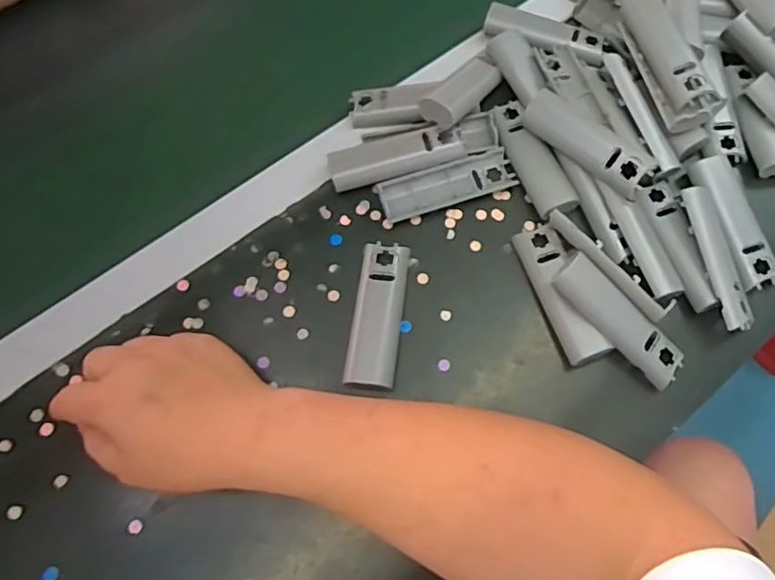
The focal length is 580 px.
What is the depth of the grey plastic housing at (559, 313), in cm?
41.1
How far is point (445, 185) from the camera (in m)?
0.43
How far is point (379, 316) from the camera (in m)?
0.40
